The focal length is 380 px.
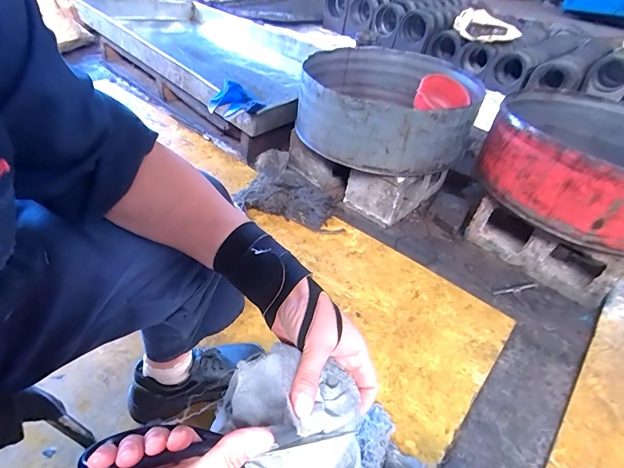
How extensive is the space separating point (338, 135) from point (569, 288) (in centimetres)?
75.0

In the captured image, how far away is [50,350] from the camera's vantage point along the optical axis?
0.388m

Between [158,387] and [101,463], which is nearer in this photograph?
[101,463]

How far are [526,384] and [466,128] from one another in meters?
0.692

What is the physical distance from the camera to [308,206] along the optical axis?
3.947 feet

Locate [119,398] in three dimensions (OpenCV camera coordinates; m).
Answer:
(-0.371, 0.317, 0.703)

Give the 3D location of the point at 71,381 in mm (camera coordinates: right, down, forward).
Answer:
(-470, 288, 708)

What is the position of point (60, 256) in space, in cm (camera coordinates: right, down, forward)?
(-25.7, 2.2, 37.2)

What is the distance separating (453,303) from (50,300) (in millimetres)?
884

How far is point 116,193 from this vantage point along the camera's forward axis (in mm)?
345

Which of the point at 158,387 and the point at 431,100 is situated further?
the point at 431,100

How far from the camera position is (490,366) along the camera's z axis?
85.8cm

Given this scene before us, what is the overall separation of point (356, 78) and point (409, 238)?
704 mm

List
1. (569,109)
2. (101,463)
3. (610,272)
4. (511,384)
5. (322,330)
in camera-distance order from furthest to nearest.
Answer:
(569,109) > (610,272) > (511,384) > (322,330) > (101,463)

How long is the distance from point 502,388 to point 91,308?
2.673 feet

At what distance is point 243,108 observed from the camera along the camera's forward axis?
4.010 ft

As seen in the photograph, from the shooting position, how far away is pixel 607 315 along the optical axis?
1006mm

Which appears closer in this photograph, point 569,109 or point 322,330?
point 322,330

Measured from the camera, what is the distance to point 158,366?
0.619m

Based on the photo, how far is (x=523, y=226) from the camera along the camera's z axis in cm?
111.9

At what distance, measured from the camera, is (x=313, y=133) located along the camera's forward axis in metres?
1.153

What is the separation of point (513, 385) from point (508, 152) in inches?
22.38

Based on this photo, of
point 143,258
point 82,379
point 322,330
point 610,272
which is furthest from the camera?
point 610,272
